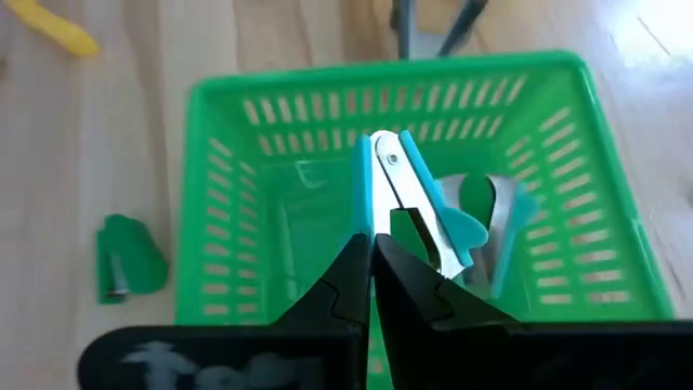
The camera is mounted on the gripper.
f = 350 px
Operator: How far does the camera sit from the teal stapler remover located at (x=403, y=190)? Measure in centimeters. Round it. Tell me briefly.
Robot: The depth of the teal stapler remover located at (x=403, y=190) is 13 centimeters.
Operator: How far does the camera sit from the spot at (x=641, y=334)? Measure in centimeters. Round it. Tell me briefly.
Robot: The depth of the spot at (x=641, y=334) is 3 centimeters.
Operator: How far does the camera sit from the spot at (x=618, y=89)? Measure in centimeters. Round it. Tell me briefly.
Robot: The depth of the spot at (x=618, y=89) is 19 centimeters.
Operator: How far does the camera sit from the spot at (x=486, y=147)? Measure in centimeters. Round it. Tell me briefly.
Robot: The depth of the spot at (x=486, y=147) is 18 centimeters.
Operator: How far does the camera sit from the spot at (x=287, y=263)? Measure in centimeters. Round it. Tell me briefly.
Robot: The depth of the spot at (x=287, y=263) is 17 centimeters.
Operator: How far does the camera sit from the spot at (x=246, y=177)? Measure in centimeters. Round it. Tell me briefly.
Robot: The depth of the spot at (x=246, y=177) is 16 centimeters.
